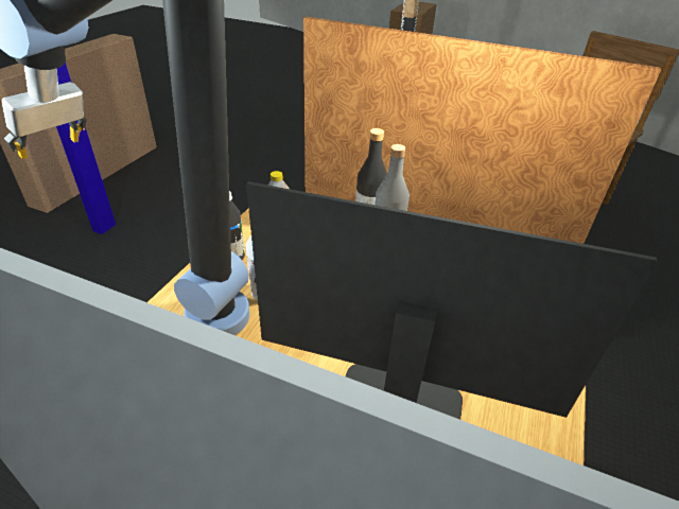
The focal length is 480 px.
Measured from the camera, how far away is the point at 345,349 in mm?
786

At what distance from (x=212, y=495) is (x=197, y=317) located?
0.513 m

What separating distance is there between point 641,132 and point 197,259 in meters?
2.478

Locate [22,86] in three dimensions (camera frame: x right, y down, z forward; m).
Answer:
(-1.449, -0.769, 2.194)

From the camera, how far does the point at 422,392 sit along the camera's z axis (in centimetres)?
88.6

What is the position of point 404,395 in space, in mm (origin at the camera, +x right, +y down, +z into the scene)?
(105, 226, 771)

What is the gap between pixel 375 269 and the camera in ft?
2.185

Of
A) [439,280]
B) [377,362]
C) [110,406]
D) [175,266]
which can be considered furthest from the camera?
[175,266]

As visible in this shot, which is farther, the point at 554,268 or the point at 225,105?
the point at 225,105

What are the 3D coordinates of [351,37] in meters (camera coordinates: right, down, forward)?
(0.034, -0.613, 1.355)

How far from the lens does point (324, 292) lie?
2.363 ft

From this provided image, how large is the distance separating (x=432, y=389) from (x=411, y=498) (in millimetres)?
565

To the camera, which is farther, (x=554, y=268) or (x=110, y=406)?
(x=554, y=268)

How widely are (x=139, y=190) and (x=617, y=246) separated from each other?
2581 millimetres

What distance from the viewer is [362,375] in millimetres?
911

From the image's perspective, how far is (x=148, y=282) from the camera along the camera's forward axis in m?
2.113

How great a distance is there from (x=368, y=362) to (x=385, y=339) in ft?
0.218

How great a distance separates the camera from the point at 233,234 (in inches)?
44.10

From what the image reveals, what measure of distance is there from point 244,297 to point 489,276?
575mm

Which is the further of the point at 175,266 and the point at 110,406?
the point at 175,266

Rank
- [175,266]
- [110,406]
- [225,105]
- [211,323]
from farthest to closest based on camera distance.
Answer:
[175,266] → [211,323] → [225,105] → [110,406]

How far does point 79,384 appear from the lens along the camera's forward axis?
0.477 meters

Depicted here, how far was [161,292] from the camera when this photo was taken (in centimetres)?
108.3
